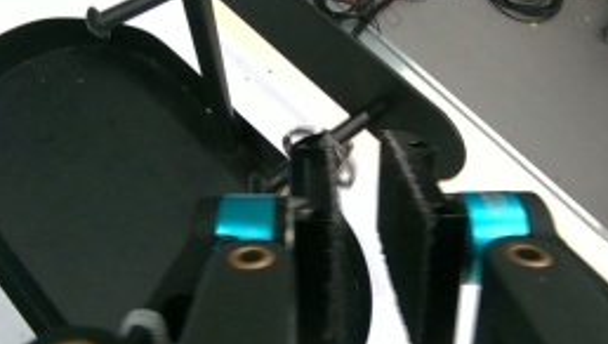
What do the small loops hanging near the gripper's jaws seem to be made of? Shiny metal
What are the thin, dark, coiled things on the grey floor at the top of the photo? Cables or cords
the depth at the spot near (x=359, y=123), in millimeters? Leave out the unit. 132
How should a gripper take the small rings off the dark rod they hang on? Grip them lightly and slide them along the rod and off its free end.
depth from camera for the spot at (x=83, y=168)
Give it in millimeters. Leave out the unit. 315
How far do you reckon the spot near (x=359, y=123) is from the spot at (x=201, y=187), in millimeters? Leave out the unit. 200
